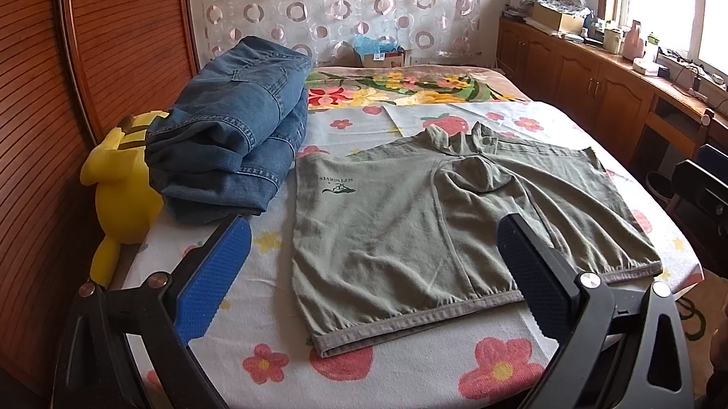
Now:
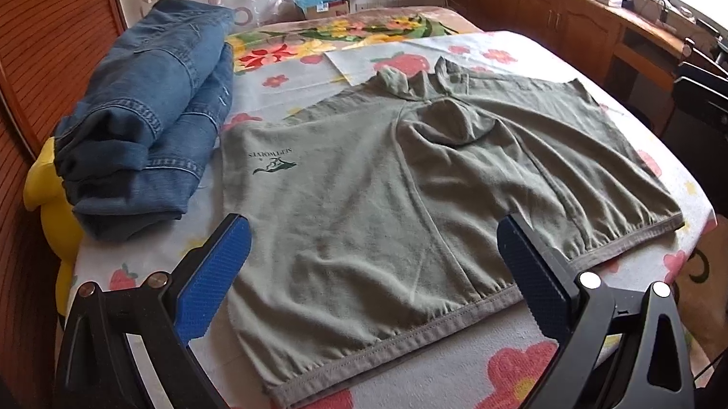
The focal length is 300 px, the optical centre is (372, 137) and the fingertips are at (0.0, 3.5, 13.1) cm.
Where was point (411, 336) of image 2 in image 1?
[424, 314]
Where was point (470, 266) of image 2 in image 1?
[473, 275]
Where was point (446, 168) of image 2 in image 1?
[467, 207]
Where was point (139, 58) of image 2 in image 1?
[239, 87]
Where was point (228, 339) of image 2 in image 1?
[287, 302]
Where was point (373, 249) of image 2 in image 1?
[405, 254]
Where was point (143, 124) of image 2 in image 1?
[243, 139]
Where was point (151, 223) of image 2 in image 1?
[232, 214]
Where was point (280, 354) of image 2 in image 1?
[328, 314]
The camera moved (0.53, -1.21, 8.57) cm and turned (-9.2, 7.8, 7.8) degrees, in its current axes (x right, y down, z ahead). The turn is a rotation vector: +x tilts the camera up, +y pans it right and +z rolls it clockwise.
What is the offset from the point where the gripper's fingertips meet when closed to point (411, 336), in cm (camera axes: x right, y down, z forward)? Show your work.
Match in image 1: (424, 314)
Lens distortion: significant, but it mostly cancels in the depth
With the camera's turn undone = (424, 314) rotated by (9.2, -7.8, -7.8) degrees = (399, 247)
Disparity in y = 247 − 336 = -89 px
Pixels from centre = 247 − 137 = 110 px
Depth = (focal length × move down − pixels from centre × move ahead) / disparity = (300 × (-1.21) − 110 × 8.57) / (-89) = (-363 − 942.7) / (-89) = -1305.7 / (-89) = 14.7 cm
Right of the camera ≈ 2.3 cm
Down from the camera ≈ 11.7 cm
Offset = (right, down, depth) − fingertips = (2.3, 11.7, 14.7) − (0.0, 3.5, 13.1) = (2.3, 8.2, 1.6) cm
Between the fingers? no
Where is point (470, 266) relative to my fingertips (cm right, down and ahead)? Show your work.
Match in image 1: (473, 275)
Lens distortion: too large to triangulate
Depth by eye ≈ 17.4 cm
Right of the camera ≈ 6.4 cm
Down from the camera ≈ 8.4 cm
Offset = (right, down, depth) − fingertips = (6.4, 8.4, 17.4) − (0.0, 3.5, 13.1) = (6.4, 4.9, 4.3) cm
Between the fingers? no
